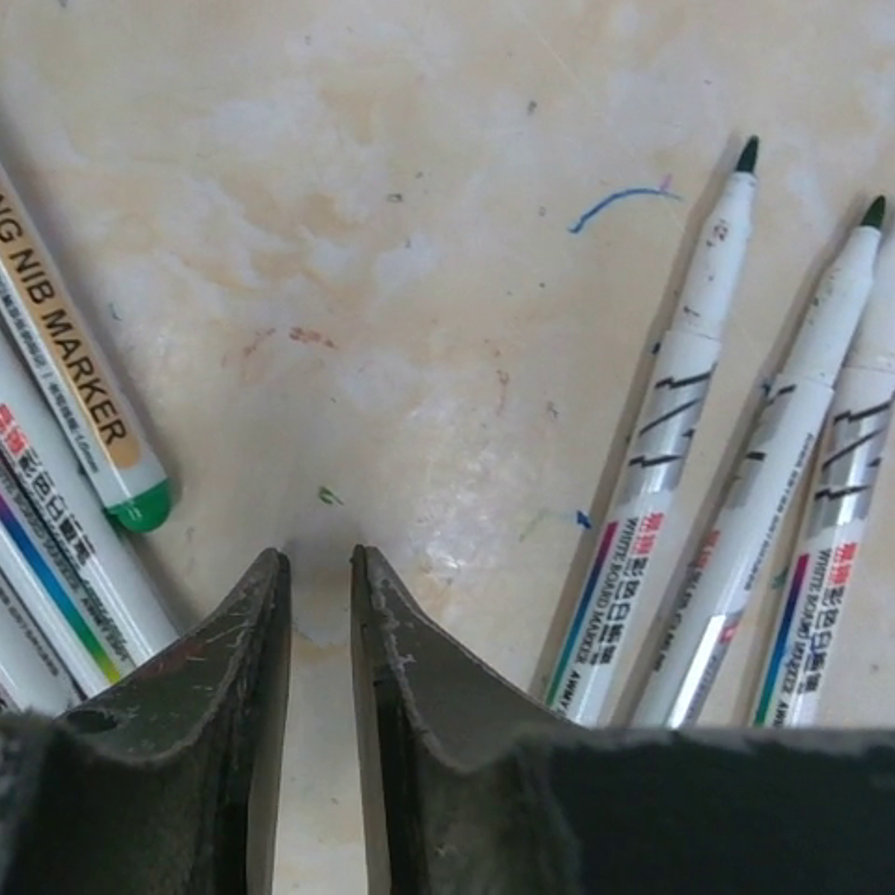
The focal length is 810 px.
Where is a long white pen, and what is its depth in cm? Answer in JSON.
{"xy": [839, 493], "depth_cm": 14.8}
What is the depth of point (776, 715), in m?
0.154
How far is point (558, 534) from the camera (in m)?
0.154
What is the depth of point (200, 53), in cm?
13.7
